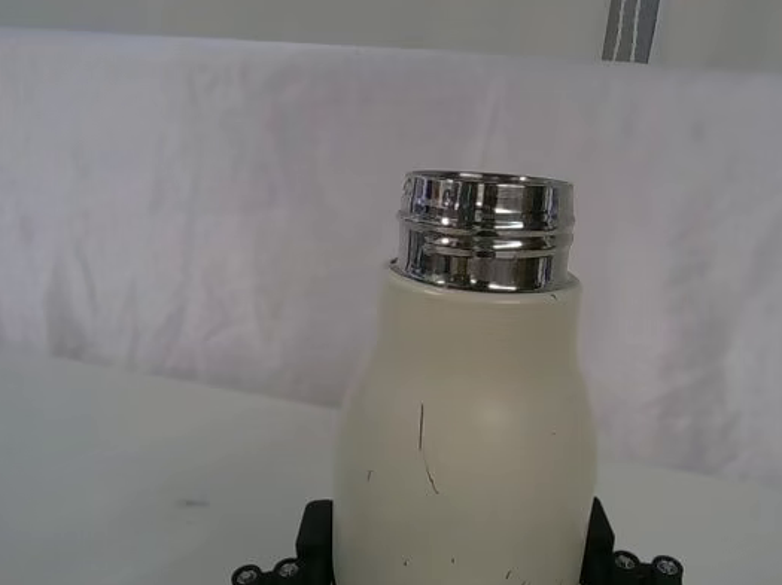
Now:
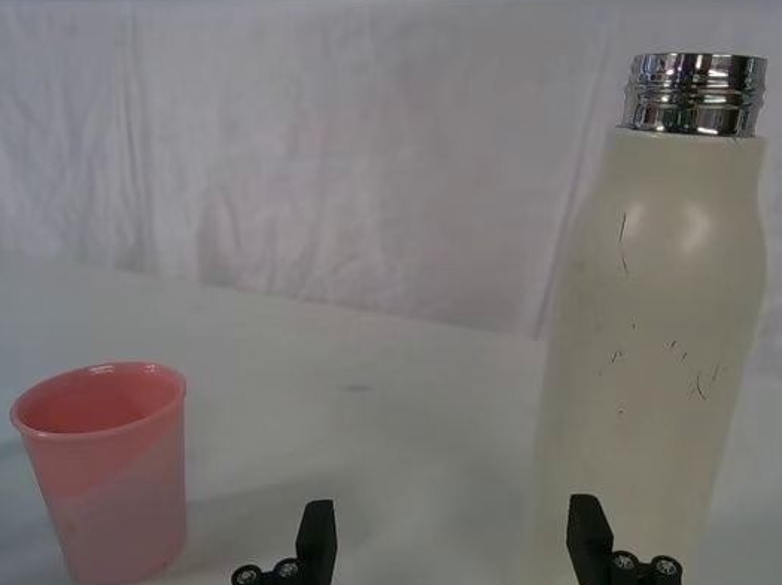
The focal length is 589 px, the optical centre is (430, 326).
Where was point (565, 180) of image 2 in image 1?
hidden
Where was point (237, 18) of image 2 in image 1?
[90, 56]
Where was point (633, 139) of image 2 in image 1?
[411, 295]
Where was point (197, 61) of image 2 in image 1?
[44, 101]
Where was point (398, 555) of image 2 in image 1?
out of view
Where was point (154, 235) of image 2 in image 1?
out of view
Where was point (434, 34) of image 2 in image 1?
[309, 87]
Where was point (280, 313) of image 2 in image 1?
[129, 395]
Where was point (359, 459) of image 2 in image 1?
out of view
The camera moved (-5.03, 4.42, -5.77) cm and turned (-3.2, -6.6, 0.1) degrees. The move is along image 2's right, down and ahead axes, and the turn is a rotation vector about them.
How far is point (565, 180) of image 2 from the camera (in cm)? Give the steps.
Match in image 1: hidden, so can't triangulate
Depth ≈ 56.6 cm
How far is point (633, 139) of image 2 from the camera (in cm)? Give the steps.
Match in image 1: (411, 295)
Lens distortion: small
With the camera's turn undone = (411, 295) rotated by (3.2, 6.6, -0.1) degrees = (479, 262)
Parallax in x = 479 - 633 = -154 px
Pixels from centre = 479 - 430 = 49 px
Depth = (focal length * move right - pixels from centre * move ahead) / parallax = (589 * (-5.03) - 49 * (-5.77)) / (-154) = (-2962.67 - (-282.73)) / (-154) = -2679.94 / (-154) = 17.4 cm
